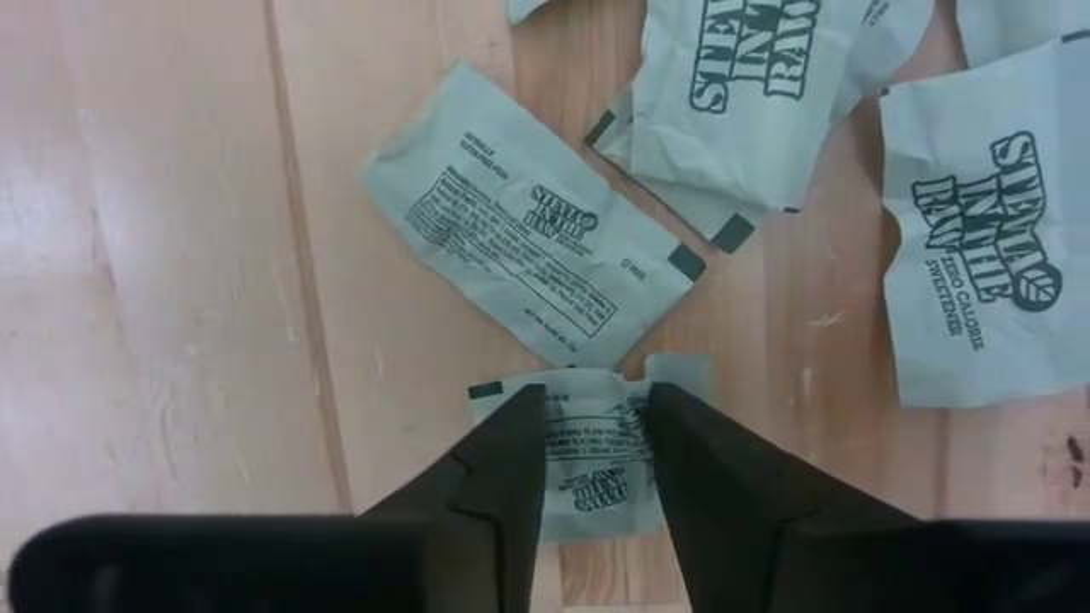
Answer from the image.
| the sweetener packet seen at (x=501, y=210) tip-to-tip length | 5.9 centimeters |
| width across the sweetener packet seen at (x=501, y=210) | 3.4 centimeters |
